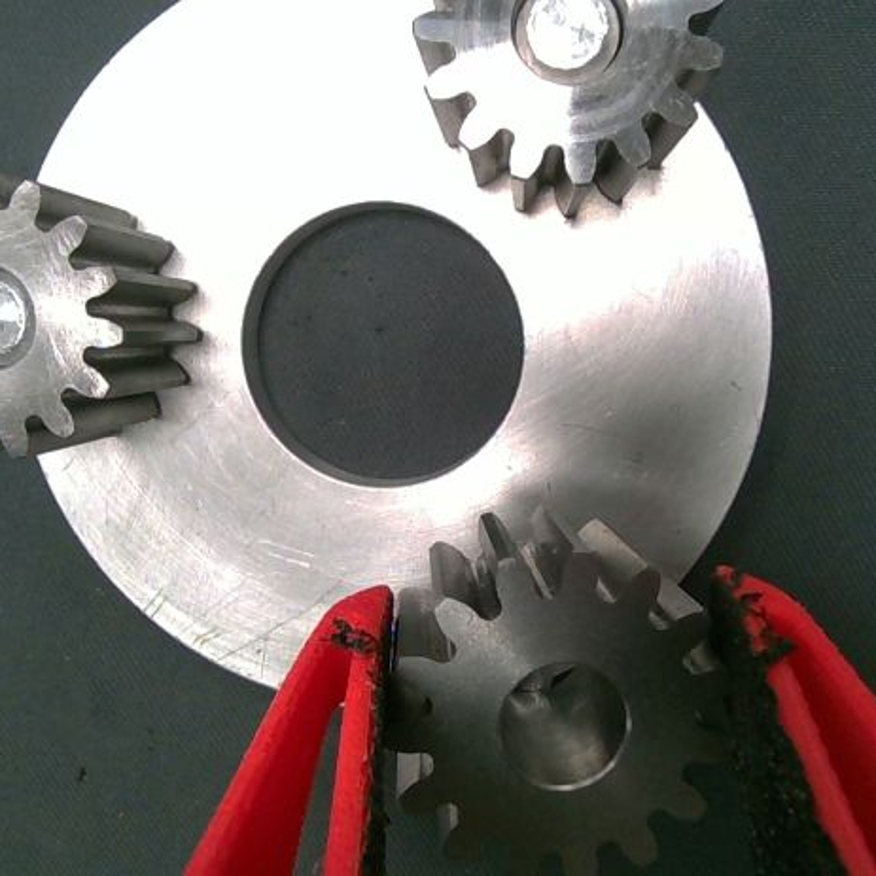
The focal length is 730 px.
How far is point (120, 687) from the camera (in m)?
0.142
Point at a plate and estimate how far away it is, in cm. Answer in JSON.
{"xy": [670, 422], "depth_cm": 13.0}
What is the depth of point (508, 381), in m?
0.134
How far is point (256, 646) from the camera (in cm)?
13.4
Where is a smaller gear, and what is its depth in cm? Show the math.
Pixel: (560, 714)
Edges: (394, 677), (719, 711)
Size in pixels = √((719 − 394)² + (711 − 677)²) = 327 px
Real size ≈ 3.8 cm
Depth = focal length × real size / size in pixels = 730 × 3.8 / 327 = 8.5 cm
